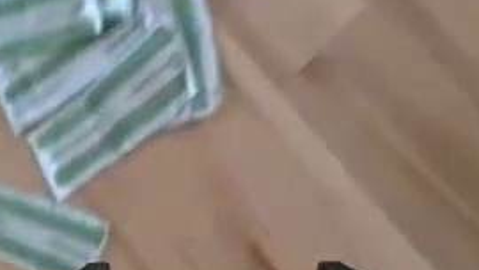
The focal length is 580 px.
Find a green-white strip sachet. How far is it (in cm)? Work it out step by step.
Position in the image: (27, 230)
Edge pixels: (19, 265), (43, 198)
Size in pixels = sqrt((43 - 19)^2 + (265 - 198)^2) = 71 px
Real size ≈ 3.4 cm
Depth = focal length * real size / size in pixels = 580 * 3.4 / 71 = 27.8 cm
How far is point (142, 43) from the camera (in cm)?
23.2
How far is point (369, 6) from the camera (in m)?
0.198
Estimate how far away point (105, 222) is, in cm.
24.7
